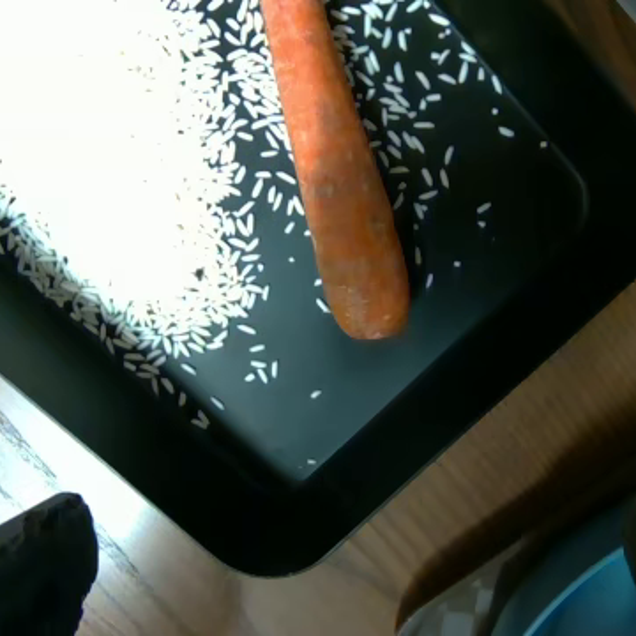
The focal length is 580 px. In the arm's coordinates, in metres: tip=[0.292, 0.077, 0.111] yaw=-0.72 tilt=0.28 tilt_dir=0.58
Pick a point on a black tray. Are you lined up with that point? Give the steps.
Black tray: at (267, 514)
Where the gripper would land: (329, 350)
Error right in the image ≈ -0.023 m
Error up in the image ≈ -0.063 m
Image right, in the arm's axes = (cos(yaw), sin(yaw)) = (cos(-0.72), sin(-0.72)) = (0.752, -0.659)
Image up, in the arm's axes = (-sin(yaw), cos(yaw)) = (0.659, 0.752)
Move = error right × image right + error up × image up = -0.023 × (0.752, -0.659) + (-0.063) × (0.659, 0.752) = (-0.059, -0.032) m
Target = tip + move = (0.292, 0.077) + (-0.059, -0.032) = (0.233, 0.045) m
Length of the move = √((-0.059)² + (-0.032)²) = 0.067 m
Lined up (within 0.02 m)? 0.067 ≥ 0.02, so no
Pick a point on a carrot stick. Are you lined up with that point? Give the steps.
Carrot stick: at (361, 265)
Where the gripper would land: (329, 350)
Error right in the image ≈ 0.009 m
Error up in the image ≈ 0.033 m
Image right, in the arm's axes = (cos(yaw), sin(yaw)) = (cos(-0.72), sin(-0.72)) = (0.752, -0.659)
Image up, in the arm's axes = (-sin(yaw), cos(yaw)) = (0.659, 0.752)
Move = error right × image right + error up × image up = 0.009 × (0.752, -0.659) + 0.033 × (0.659, 0.752) = (0.029, 0.019) m
Target = tip + move = (0.292, 0.077) + (0.029, 0.019) = (0.321, 0.096) m
Length of the move = √(0.029² + 0.019²) = 0.035 m
Lined up (within 0.02 m)? 0.035 ≥ 0.02, so no
